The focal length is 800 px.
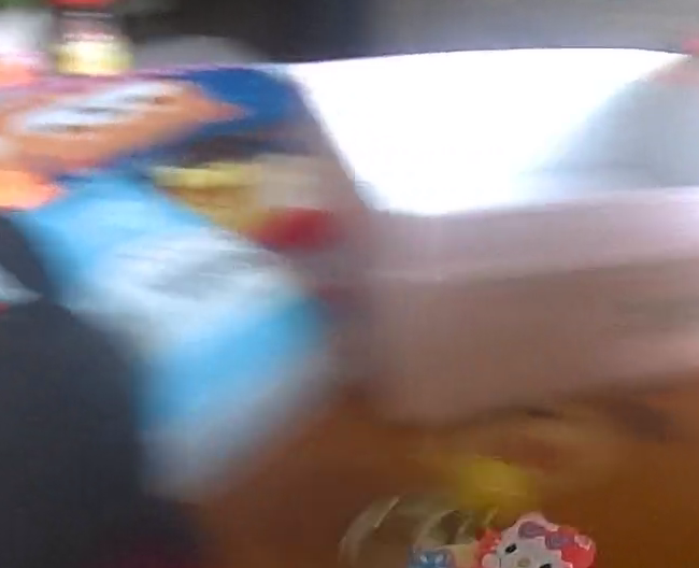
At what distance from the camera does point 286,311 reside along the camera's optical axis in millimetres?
246

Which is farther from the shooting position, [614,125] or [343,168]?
[614,125]

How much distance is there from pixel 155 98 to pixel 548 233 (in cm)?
38.1

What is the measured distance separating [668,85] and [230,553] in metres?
0.32

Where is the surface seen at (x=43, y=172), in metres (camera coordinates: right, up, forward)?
(-0.176, 0.068, 0.436)

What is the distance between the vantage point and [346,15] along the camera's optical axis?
218.6cm

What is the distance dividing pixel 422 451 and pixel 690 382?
9.7 cm

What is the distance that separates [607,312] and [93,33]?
1.19 meters

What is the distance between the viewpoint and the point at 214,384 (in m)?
0.22

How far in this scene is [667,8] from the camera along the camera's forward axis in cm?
134.8

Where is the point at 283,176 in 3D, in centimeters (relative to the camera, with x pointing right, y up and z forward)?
(-3.0, 4.8, 35.4)

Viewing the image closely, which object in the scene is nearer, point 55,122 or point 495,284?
point 495,284

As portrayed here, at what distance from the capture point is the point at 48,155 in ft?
1.50

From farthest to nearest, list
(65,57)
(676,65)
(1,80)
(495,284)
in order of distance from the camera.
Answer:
(65,57)
(1,80)
(676,65)
(495,284)

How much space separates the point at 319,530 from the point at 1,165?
34.4 centimetres

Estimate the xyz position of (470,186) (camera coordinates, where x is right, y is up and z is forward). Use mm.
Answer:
(60, 50, 401)

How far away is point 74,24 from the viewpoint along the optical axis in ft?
3.96

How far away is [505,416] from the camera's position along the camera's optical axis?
0.789 ft

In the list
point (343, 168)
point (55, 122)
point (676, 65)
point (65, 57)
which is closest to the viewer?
point (343, 168)

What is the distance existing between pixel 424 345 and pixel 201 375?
2.47 inches

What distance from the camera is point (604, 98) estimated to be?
0.40m

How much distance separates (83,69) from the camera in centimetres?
122.4

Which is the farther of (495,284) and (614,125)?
(614,125)
